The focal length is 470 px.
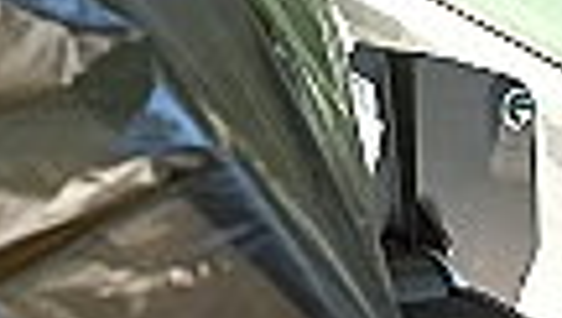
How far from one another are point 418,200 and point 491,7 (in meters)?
0.562

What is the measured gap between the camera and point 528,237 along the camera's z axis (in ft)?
2.179

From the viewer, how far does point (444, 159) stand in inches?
23.65

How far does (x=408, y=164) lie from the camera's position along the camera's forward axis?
59.0 centimetres

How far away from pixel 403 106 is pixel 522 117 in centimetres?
18.7

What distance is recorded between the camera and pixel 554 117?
1.111 meters

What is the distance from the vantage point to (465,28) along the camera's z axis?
3.160ft

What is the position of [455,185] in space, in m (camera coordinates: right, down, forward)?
(0.227, 0.034, 0.607)

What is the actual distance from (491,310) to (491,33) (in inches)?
28.78

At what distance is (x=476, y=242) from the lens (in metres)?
0.620

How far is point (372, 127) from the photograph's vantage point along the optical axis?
0.594 meters

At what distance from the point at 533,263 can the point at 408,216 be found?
0.236 m

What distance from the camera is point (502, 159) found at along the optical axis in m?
0.641

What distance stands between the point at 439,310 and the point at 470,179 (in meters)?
0.233

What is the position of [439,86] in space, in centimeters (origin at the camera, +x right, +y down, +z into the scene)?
(20.6, -9.5, 60.3)

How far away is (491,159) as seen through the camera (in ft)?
2.077

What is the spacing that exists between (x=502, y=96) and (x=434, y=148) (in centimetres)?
13.9

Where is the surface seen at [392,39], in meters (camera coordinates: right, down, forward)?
(0.213, -0.228, 0.885)
